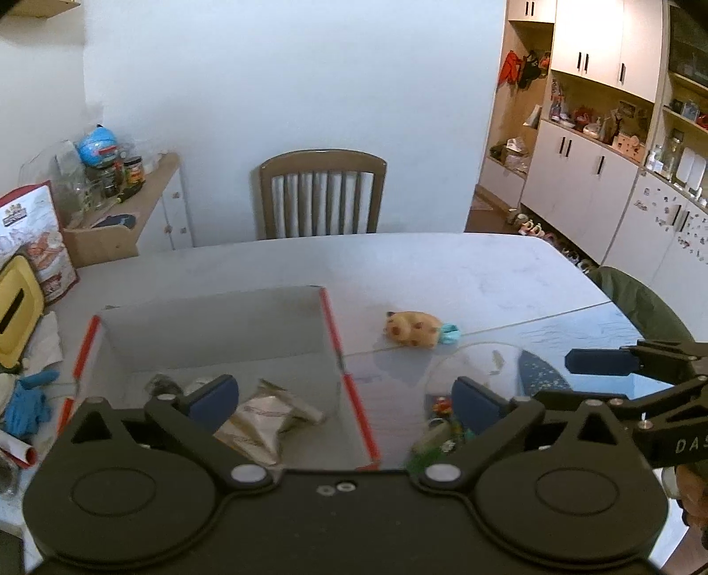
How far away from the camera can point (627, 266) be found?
5.197 ft

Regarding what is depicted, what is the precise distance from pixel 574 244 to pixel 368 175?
190.7 centimetres

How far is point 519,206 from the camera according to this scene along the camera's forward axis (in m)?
2.54

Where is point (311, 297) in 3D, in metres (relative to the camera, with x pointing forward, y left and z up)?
(0.367, 0.040, 0.005)

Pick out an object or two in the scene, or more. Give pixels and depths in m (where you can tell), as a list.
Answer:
- box (221, 336): 0.374 m
- yellow case (17, 305)
- chair (321, 194): 1.198 m
- crumpled silver wrapper (265, 411): 0.307 m
- tan animal toy (413, 329): 0.423 m

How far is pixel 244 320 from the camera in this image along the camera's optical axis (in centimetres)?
36.8

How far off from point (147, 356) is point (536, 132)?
9.878 feet

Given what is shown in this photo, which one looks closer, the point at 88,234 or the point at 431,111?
the point at 88,234

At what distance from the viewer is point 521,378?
41.3 cm

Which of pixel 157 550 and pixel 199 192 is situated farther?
pixel 199 192

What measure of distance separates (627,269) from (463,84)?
5.281 feet

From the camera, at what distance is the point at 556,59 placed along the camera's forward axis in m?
1.62

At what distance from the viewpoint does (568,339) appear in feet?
1.56

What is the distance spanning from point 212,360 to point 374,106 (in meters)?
1.10

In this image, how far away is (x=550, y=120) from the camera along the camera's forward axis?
6.511 feet

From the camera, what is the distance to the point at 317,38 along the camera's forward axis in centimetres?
86.0

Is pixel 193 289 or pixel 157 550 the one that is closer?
pixel 157 550

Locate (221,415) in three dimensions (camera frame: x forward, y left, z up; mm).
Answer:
(115, 48, -44)
